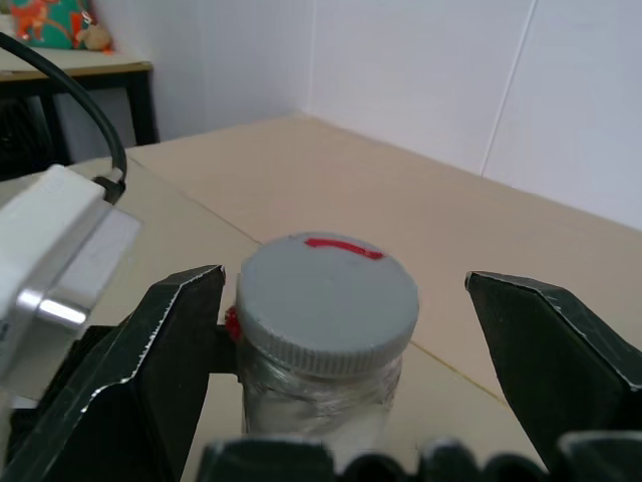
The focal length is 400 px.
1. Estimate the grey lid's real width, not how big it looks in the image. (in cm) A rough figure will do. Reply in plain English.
Measured across, the grey lid comes to 4 cm.
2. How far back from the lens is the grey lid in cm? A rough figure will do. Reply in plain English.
The image puts the grey lid at a depth of 8 cm.
